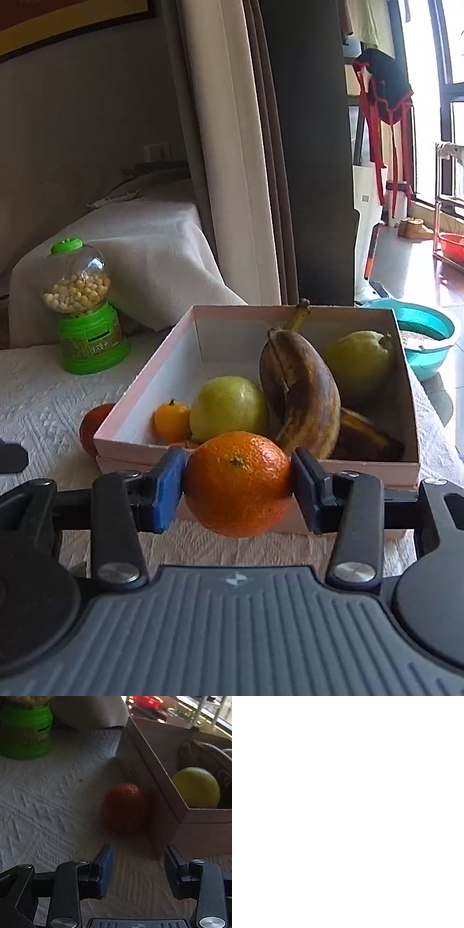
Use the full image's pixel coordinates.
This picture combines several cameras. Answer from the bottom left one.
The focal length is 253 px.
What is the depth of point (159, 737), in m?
0.373
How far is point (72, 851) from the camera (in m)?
0.217
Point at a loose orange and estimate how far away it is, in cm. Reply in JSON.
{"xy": [125, 807], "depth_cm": 23.5}
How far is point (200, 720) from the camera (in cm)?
221.7
